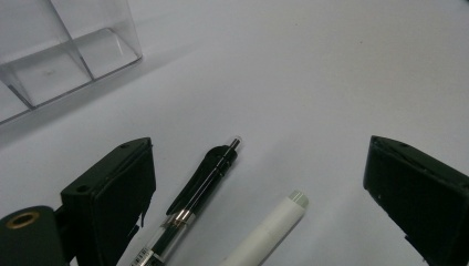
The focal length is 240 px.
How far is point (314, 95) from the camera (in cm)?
18.6
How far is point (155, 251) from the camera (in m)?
0.114
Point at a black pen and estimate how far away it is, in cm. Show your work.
Location: (185, 208)
Edges: (178, 196), (199, 210)
Apparent size = √((199 - 178)² + (210 - 196)²) = 25 px
Actual size ≈ 1.3 cm
Depth = focal length · actual size / apparent size = 240 · 1.3 / 25 = 12.5 cm
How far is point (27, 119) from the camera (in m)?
0.156
